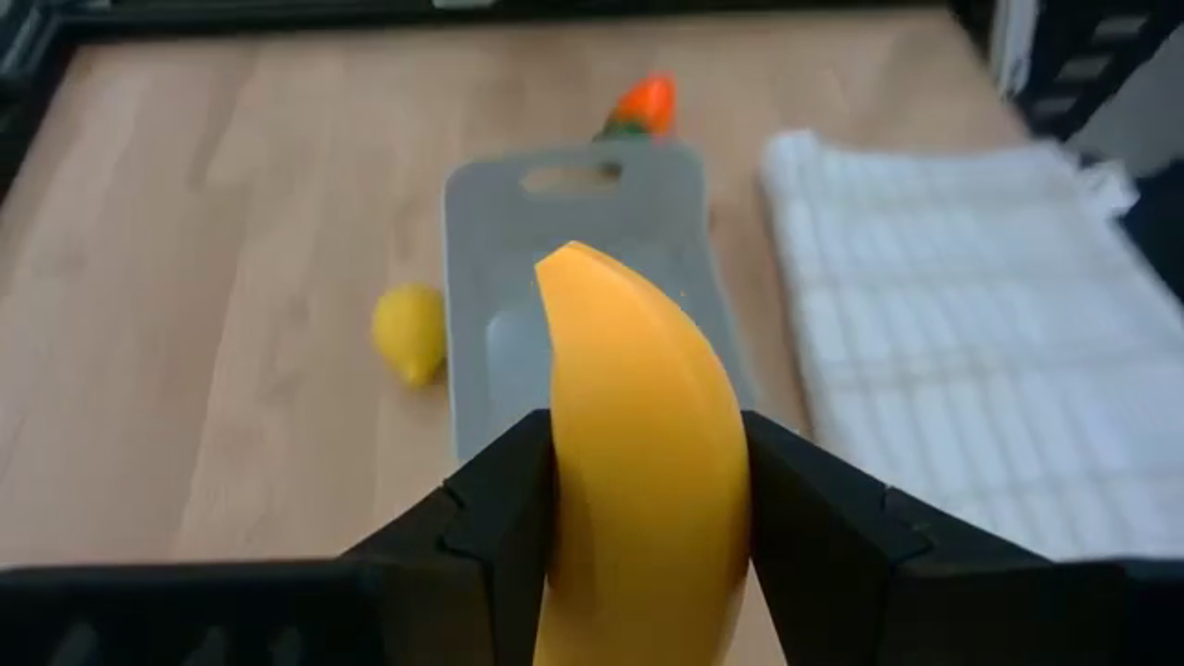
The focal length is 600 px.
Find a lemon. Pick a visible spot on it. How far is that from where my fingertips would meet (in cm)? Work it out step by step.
Where the fingertips would meet: at (652, 443), depth ≈ 11.0 cm
Lemon: at (409, 311), depth ≈ 31.6 cm
Ahead = object depth − fingertip depth = 31.6 − 11.0 = 20.6 cm
Right of the fingertips ≈ -10.9 cm
Down from the fingertips ≈ -3.4 cm
Distance = √(ahead² + right² + down²) = √(20.6² + (-10.9)² + (-3.4)²) = 23.6 cm
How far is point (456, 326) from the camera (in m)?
0.296
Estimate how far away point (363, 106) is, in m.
0.441
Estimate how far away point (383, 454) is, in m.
0.319
